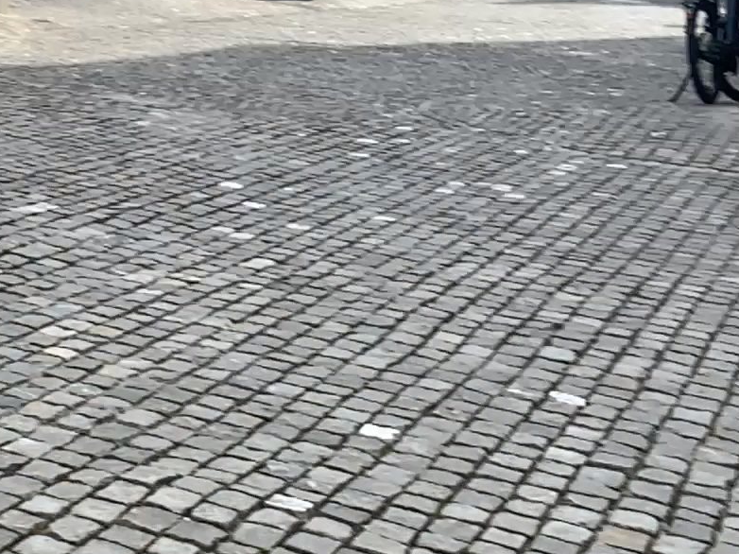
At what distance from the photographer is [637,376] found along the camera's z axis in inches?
185

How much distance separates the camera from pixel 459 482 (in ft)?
12.1

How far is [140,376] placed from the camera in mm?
4149

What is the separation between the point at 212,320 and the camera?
4.77 meters

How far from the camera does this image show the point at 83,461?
349 cm

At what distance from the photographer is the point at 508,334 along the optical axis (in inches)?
197

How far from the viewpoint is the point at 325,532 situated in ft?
10.8
